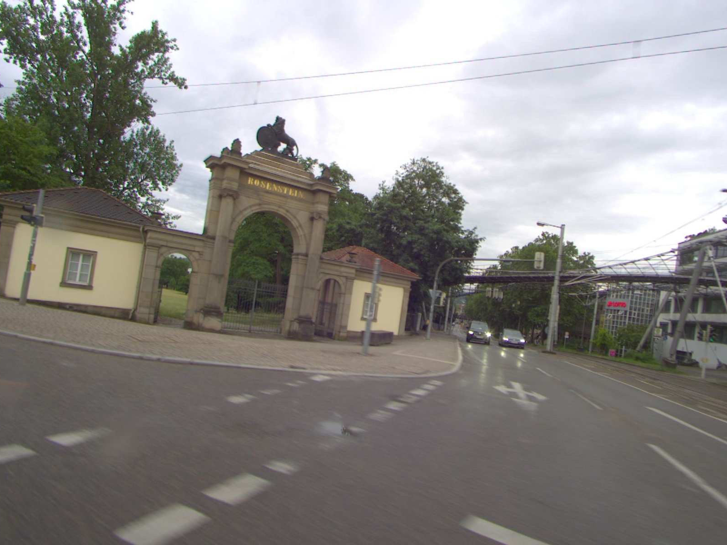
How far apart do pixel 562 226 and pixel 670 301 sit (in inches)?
1556

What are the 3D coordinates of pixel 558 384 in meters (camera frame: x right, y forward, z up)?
(5.18, 11.67, -2.86)

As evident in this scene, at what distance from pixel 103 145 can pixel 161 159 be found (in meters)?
4.36

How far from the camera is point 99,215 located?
73.0ft

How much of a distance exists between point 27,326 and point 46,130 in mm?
29380

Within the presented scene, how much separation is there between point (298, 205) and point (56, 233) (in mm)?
11303

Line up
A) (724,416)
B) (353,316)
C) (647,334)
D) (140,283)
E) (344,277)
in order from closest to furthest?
1. (724,416)
2. (140,283)
3. (344,277)
4. (353,316)
5. (647,334)

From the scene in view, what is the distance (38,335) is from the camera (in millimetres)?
7930

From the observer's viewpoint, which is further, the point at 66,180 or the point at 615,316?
the point at 615,316

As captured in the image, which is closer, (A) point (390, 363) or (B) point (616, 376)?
(A) point (390, 363)

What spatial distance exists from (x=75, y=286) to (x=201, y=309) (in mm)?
5776

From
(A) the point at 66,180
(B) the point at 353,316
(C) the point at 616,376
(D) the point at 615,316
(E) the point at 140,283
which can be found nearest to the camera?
(C) the point at 616,376

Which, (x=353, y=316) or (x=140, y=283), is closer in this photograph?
(x=140, y=283)

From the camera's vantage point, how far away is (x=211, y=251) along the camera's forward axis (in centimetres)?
2278

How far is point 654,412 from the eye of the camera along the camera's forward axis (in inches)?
347

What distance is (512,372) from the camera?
42.2 feet

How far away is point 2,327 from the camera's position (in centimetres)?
837

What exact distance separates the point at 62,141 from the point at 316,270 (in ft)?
72.4

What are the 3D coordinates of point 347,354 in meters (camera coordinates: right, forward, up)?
(-0.39, 10.93, -1.92)

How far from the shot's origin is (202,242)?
22.6 m

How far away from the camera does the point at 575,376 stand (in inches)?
573

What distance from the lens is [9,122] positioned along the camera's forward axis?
29767 millimetres

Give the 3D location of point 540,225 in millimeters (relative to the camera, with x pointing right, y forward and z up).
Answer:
(13059, 32638, 3325)
